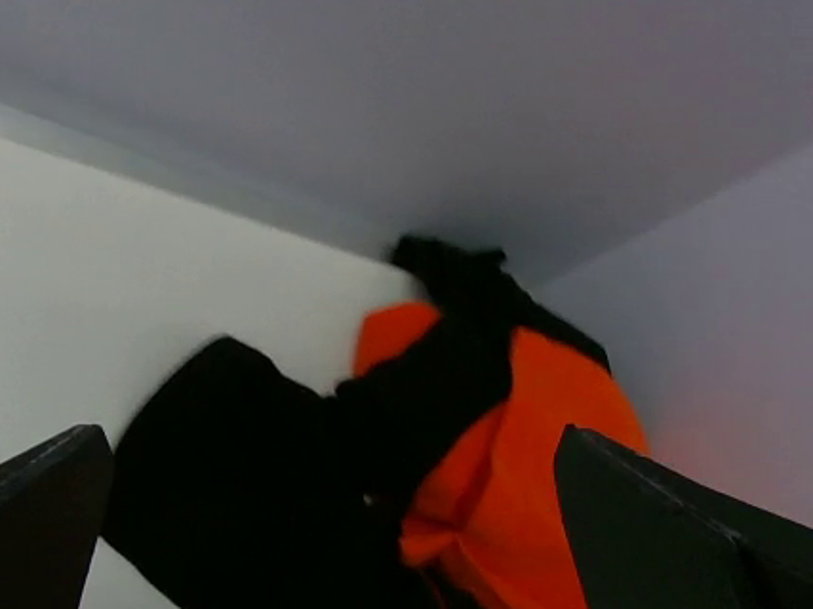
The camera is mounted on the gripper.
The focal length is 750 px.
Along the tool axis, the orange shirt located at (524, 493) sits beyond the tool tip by 10 centimeters.
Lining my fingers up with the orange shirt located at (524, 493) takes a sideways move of 10 centimeters to the right.
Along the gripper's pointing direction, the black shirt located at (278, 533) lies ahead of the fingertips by 9 centimeters.
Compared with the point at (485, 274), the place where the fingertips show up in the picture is lower.
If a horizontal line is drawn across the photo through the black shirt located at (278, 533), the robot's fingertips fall above it.
